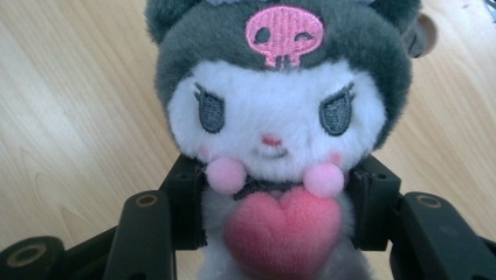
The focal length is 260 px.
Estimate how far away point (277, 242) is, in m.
0.067
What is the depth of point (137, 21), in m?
0.257
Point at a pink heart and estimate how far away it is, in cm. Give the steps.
Pixel: (281, 232)
Edge pixels: (225, 233), (339, 233)
Apparent size = 339 - 225 = 114 px
Physical size: about 3.2 cm
Distance = focal length * physical size / apparent size = 260 * 3.2 / 114 = 7.3 cm
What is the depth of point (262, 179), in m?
0.076
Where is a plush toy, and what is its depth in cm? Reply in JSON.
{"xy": [283, 78], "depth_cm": 6.7}
